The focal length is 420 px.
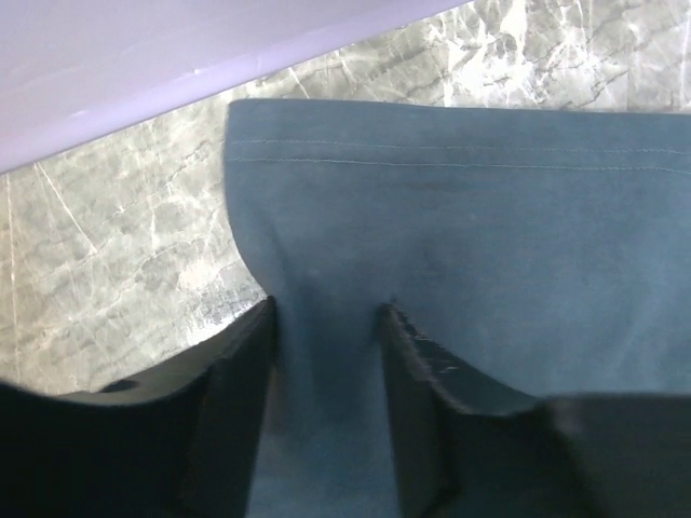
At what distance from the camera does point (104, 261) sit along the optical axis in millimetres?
157

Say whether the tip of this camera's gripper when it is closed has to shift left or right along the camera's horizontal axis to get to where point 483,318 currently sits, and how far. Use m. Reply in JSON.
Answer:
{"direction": "right", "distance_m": 0.055}

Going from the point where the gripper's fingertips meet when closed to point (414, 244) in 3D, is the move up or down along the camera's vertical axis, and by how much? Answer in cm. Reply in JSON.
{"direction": "up", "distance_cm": 2.4}

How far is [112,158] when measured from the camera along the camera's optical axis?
0.157 m

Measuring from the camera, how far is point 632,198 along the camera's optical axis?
15.0 cm

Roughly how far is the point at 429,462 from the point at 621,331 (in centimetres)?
11.8

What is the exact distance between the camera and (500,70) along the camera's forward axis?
155 mm

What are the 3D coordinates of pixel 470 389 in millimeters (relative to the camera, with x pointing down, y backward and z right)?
(23, -76, 23)

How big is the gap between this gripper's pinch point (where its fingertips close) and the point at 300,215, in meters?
0.036

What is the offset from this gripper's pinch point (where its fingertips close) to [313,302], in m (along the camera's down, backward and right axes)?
(-0.003, -0.002, -0.005)

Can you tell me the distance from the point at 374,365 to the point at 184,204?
9.1 centimetres

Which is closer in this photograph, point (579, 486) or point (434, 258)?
point (579, 486)

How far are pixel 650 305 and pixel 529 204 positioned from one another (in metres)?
0.056

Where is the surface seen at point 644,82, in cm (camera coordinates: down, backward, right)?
(-6.6, -15.4, 11.1)

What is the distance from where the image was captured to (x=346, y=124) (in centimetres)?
15.2

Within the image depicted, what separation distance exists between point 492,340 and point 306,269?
0.071 m

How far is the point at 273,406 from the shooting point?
0.497ft

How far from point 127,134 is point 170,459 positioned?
13.2 cm

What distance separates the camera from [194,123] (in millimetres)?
156

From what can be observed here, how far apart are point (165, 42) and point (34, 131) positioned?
0.059 meters

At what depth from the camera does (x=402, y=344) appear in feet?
0.343

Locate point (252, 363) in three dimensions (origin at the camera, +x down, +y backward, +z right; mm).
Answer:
(28, -115, -25)

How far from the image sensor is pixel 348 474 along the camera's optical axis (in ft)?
0.496

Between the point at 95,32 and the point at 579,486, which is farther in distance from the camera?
the point at 95,32
